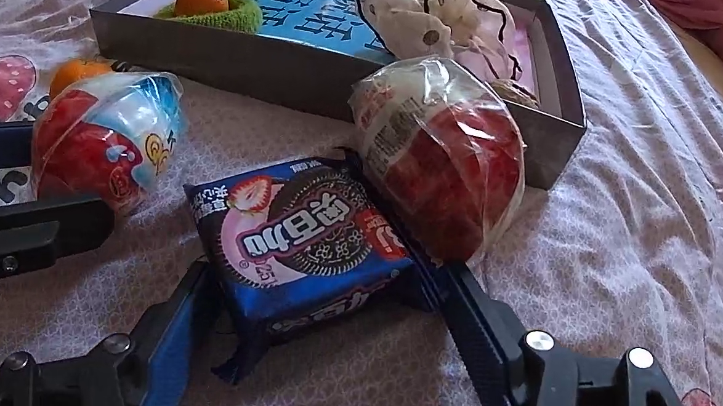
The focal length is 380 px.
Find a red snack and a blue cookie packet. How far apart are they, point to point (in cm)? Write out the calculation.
Red snack: pixel (442, 143), depth: about 10.7 cm
Blue cookie packet: pixel (298, 243), depth: about 10.5 cm
Difference in the image plane: about 5.0 cm
Depth difference = 10.7 - 10.5 = 0.2 cm
Straight-line distance = sqrt(difference in the image plane^2 + depth difference^2) = sqrt(5.0^2 + 0.2^2) = 5.0 cm
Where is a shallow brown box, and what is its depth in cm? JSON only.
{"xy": [311, 79], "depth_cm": 17.2}
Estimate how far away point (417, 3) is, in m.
0.185
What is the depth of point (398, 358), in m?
0.104
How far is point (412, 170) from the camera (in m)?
0.115
